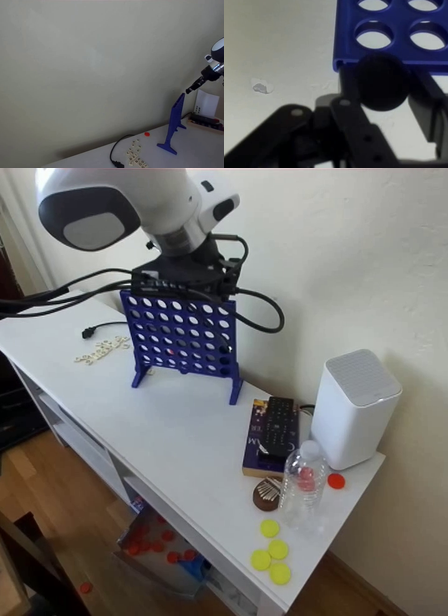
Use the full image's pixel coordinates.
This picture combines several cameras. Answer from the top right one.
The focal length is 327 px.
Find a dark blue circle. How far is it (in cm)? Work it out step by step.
Pixel: (382, 82)
Edges: (376, 53), (389, 110)
Size in the image = √((389 − 376)² + (110 − 53)²) = 58 px
Actual size ≈ 2.9 cm
Distance = focal length × actual size ÷ size in the image = 327 × 2.9 ÷ 58 = 16.3 cm
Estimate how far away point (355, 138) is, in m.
0.097
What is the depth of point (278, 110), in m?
0.120
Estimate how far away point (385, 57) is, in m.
0.167
